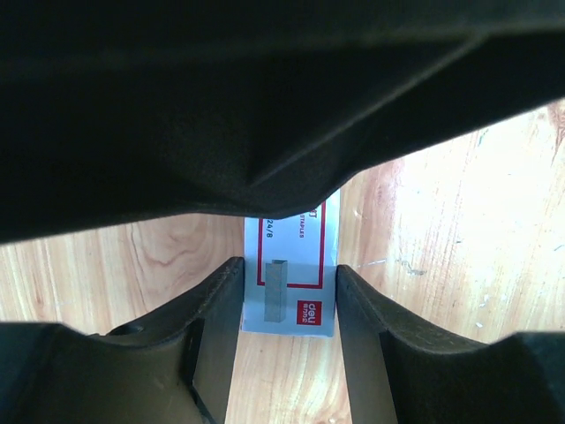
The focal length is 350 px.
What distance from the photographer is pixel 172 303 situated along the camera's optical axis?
8.7cm

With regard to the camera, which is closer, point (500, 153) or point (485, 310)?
point (500, 153)

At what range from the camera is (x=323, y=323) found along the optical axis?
0.479ft

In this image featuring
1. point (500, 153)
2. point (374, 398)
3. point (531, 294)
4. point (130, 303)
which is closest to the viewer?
point (374, 398)

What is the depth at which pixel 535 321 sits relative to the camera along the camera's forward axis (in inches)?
6.46

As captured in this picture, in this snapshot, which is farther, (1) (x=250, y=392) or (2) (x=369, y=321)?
(1) (x=250, y=392)

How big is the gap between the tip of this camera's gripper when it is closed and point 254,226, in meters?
0.026

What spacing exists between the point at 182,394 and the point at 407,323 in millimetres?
50

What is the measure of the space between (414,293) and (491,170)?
0.215ft

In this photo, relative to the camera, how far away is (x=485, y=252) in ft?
0.506

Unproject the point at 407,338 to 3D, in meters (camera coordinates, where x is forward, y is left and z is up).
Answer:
(0.060, -0.021, -0.022)

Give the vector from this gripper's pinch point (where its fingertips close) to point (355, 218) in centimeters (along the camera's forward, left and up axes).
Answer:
(0.6, -3.1, 1.7)

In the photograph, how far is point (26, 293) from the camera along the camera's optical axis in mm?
189

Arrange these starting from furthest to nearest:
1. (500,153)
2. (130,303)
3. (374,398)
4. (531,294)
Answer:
(130,303) → (531,294) → (500,153) → (374,398)

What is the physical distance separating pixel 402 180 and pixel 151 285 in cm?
13.4

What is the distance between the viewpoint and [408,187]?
148mm

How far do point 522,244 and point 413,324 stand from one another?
0.108 metres

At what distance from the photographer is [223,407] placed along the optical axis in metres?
0.116

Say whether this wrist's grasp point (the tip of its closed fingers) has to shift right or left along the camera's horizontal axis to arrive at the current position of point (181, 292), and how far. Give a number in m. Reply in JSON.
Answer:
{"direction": "left", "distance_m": 0.028}

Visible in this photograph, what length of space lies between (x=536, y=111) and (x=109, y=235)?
0.195 metres

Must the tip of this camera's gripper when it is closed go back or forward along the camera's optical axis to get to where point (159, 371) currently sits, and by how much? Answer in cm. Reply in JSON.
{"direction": "back", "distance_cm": 9.1}

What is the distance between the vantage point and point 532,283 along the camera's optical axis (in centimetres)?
15.7

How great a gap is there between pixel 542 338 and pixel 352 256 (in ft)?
0.424

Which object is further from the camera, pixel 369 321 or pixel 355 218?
pixel 355 218

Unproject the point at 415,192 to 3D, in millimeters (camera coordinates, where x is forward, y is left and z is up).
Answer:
(148, -55, 10)

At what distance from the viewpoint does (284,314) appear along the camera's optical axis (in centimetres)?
14.6

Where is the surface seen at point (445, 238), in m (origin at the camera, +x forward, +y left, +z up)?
(0.154, -0.071, -0.011)
